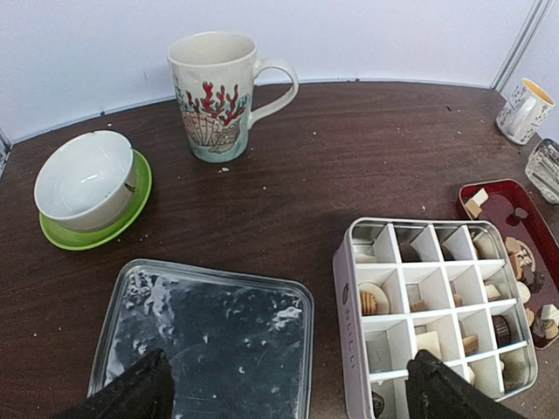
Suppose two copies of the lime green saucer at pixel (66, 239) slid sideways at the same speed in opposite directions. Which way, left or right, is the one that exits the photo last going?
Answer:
right
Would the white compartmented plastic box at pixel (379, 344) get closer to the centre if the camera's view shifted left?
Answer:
no
